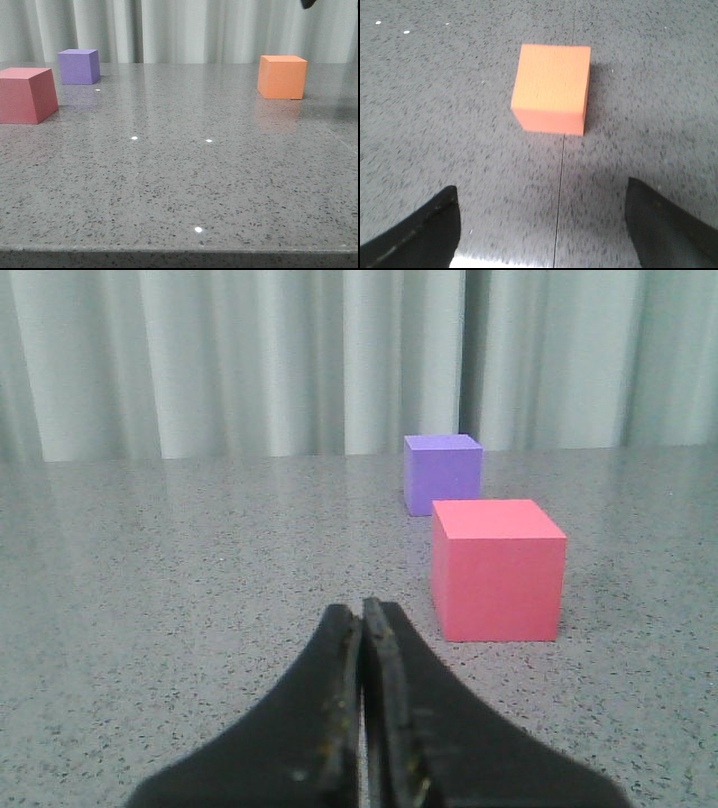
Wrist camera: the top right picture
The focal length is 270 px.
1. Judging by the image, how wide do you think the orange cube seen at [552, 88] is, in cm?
Looks like 6.1 centimetres.
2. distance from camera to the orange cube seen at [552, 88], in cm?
22.7 centimetres or so.
